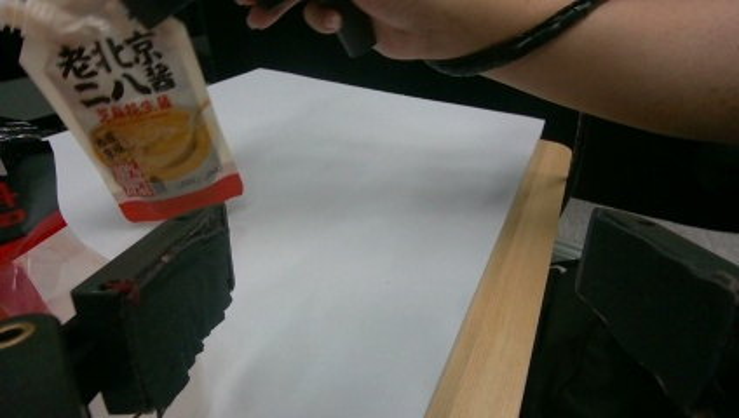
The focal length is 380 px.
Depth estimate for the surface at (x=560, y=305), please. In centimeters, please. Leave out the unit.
29.2
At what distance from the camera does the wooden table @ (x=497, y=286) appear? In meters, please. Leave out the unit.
0.288
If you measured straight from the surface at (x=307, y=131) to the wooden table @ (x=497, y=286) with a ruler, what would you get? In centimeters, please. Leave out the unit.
29.7
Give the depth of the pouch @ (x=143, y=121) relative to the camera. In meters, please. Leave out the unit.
0.246
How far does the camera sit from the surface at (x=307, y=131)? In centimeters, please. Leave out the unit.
47.0
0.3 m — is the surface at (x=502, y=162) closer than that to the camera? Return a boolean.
False
